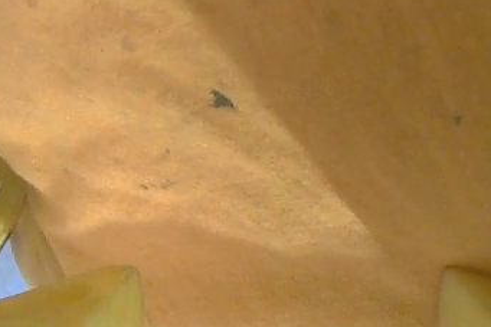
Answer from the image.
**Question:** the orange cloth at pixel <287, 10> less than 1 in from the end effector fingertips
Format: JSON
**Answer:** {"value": false}

